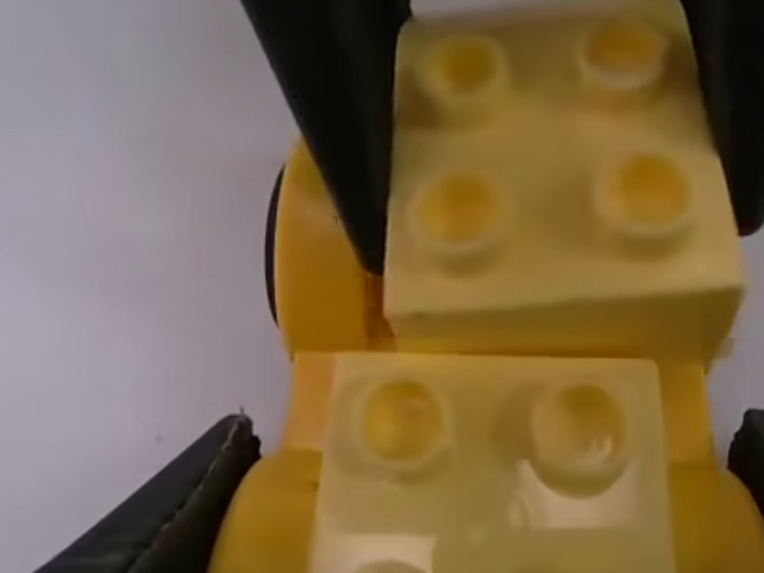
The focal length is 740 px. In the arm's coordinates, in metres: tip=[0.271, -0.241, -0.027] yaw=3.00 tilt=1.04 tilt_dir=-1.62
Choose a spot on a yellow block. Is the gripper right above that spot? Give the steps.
Yellow block: pixel (556, 135)
Going straight down, the gripper lands at: (478, 461)
Gap right in the image ≈ 0.014 m
Gap up in the image ≈ 0.022 m
Image right, in the arm's axes = (cos(yaw), sin(yaw)) = (cos(3.00), sin(3.00)) = (-0.990, 0.141)
Image up, in the arm's axes = (-sin(yaw), cos(yaw)) = (-0.141, -0.990)
Move = gap right × image right + gap up × image up = 0.014 × (-0.990, 0.141) + 0.022 × (-0.141, -0.990) = (-0.017, -0.020) m
Target = tip + move = (0.271, -0.241) + (-0.017, -0.020) = (0.254, -0.261) m
Length of the move = √((-0.017)² + (-0.020)²) = 0.026 m
Lined up (within 0.02 m)? 0.026 ≥ 0.02, so no
